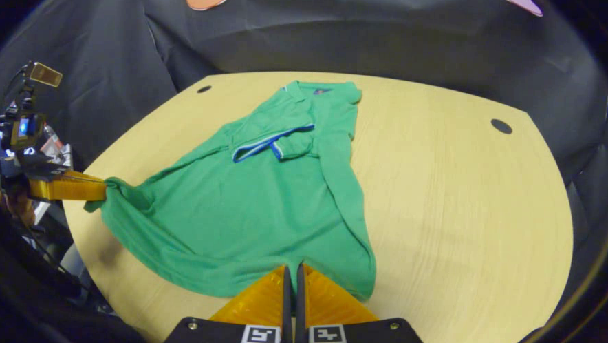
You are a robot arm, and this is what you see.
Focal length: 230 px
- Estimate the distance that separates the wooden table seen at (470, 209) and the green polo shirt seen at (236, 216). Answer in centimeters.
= 30.5
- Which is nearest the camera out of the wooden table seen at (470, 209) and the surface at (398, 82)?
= wooden table seen at (470, 209)
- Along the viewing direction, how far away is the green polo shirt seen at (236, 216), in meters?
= 0.263
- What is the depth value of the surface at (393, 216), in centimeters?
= 23.9
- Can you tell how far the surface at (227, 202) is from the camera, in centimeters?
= 28.1
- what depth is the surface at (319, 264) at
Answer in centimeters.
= 20.0
